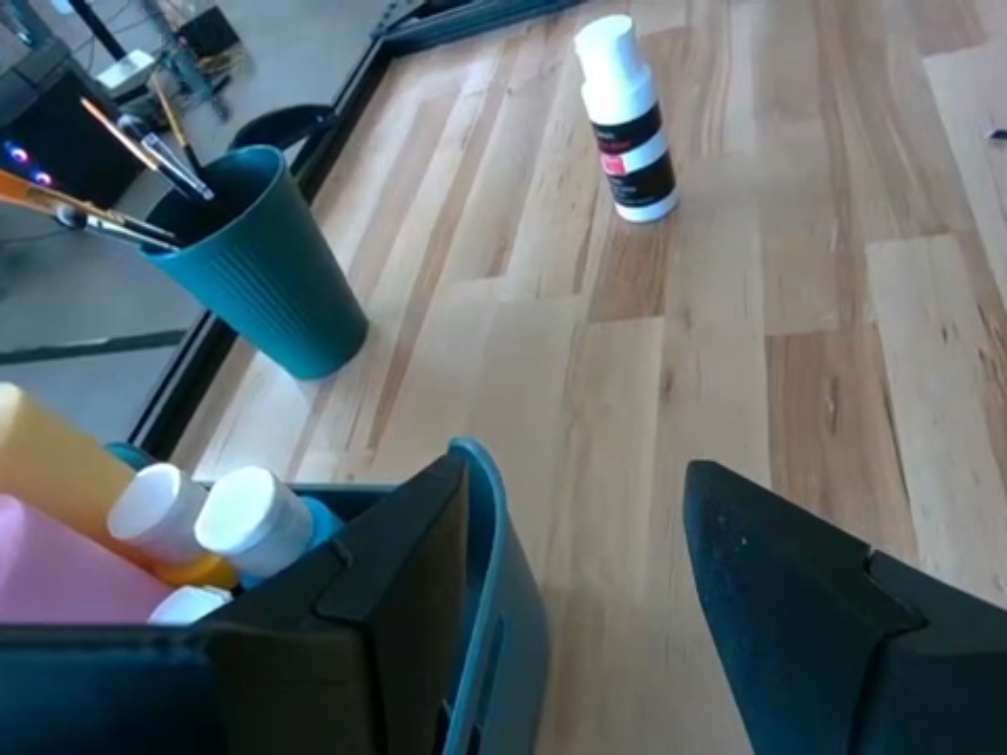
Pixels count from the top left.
Give your best guess for how wide the teal cup is. (in cm) Answer in JSON.
Answer:
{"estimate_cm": 6.7}
From where this photo was taken, how far away is the black label at (628, 135) (cm)? Answer in JSON.
Answer:
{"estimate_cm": 32.6}
Give me the depth of the teal cup. (in cm) Answer in JSON.
Answer:
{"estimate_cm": 31.3}
real length of the teal cup (cm)? Answer in JSON.
Answer:
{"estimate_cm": 10.2}
Find the depth of the small paint bottle at (265, 525). (in cm) Answer in JSON.
Answer:
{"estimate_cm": 18.8}
how far between the white bottle at (619, 93) and the black label at (628, 135)
(in cm) Answer in JSON.
Answer:
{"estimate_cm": 2.1}
